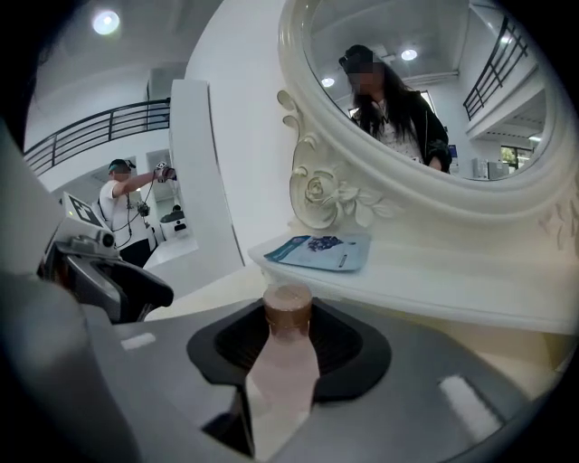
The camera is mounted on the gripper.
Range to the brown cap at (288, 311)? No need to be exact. 8 cm.
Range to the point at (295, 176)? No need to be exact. 27 cm.
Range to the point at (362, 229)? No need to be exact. 21 cm.
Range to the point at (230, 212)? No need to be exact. 82 cm.
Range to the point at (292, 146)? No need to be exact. 27 cm.
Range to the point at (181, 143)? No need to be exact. 58 cm.
